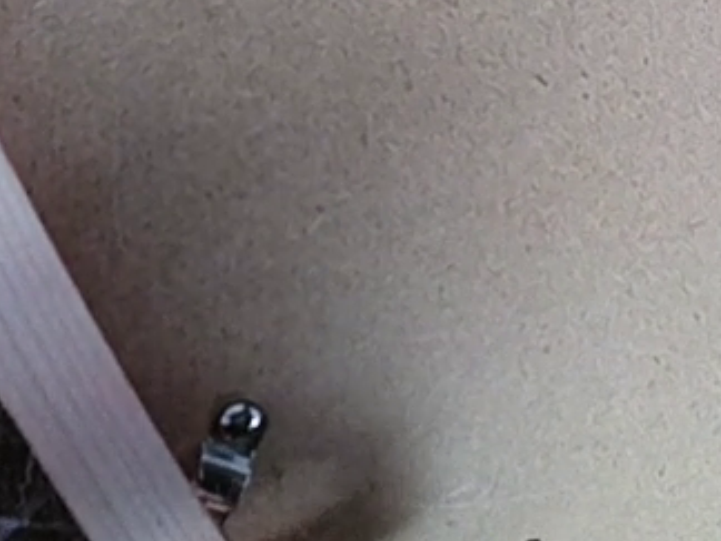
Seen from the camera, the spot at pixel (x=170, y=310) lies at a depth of 0.11m.
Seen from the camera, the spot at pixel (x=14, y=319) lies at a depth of 0.10m.
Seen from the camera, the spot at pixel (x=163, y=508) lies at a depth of 0.11m.
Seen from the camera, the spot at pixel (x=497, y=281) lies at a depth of 0.13m.
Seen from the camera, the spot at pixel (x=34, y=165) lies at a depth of 0.10m.
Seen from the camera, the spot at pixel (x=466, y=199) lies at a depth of 0.13m.
